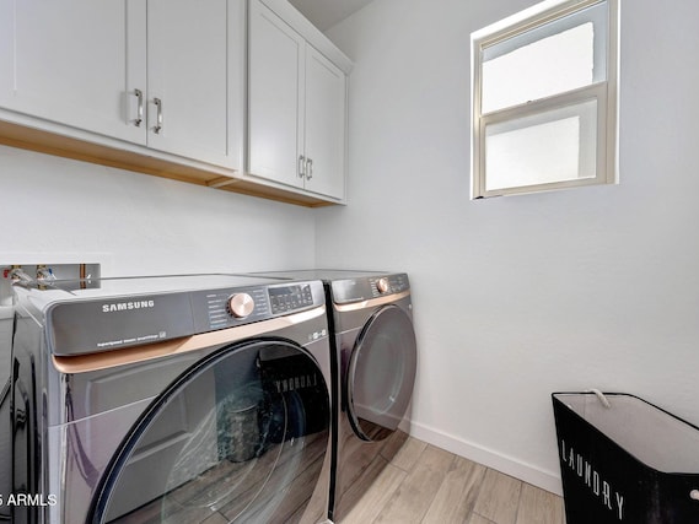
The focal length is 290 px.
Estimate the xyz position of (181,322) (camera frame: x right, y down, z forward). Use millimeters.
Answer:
(-355, 128, 627)

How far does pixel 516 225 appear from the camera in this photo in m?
1.34

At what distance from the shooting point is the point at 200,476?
76cm

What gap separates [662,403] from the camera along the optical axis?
1.03m

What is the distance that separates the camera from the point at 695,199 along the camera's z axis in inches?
38.6

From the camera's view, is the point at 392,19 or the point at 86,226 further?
the point at 392,19

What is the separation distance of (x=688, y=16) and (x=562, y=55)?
424mm

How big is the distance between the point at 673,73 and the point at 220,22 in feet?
5.76

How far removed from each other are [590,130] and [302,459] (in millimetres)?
1768

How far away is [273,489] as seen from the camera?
2.88ft

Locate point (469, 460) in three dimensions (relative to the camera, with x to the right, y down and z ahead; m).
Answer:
(0.62, 1.02, 1.45)

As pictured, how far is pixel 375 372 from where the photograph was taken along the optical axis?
1265 mm

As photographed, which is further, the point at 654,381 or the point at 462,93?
the point at 462,93

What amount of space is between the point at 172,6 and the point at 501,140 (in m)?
1.54

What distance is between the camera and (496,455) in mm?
1375

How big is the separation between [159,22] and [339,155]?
102cm

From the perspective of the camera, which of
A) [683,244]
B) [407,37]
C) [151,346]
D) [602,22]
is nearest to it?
[151,346]

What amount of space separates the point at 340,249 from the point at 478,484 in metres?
1.45

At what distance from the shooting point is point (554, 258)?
1.25 meters

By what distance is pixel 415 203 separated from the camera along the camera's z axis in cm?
165

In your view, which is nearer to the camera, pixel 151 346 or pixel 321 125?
pixel 151 346

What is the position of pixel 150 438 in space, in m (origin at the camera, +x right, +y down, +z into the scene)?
(-0.41, 0.36, 0.61)

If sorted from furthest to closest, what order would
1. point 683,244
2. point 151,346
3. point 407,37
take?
point 407,37
point 683,244
point 151,346
